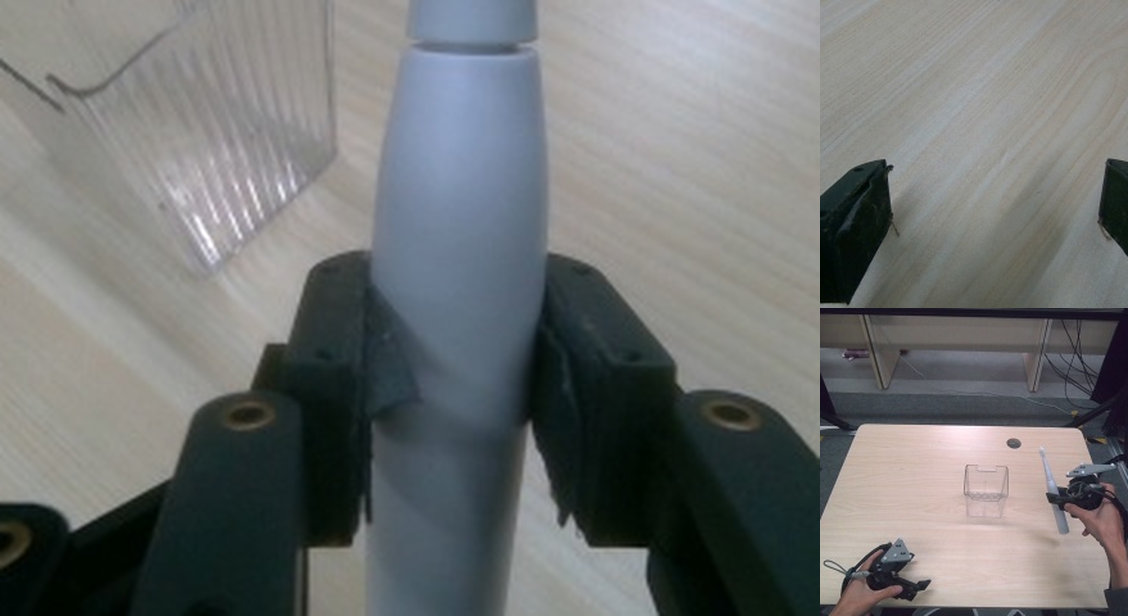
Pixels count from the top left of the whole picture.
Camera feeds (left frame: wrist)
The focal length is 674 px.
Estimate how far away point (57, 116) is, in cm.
18.3
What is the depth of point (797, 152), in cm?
27.9
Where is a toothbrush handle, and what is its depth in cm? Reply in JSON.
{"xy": [459, 221], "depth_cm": 8.3}
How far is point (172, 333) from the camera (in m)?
0.244
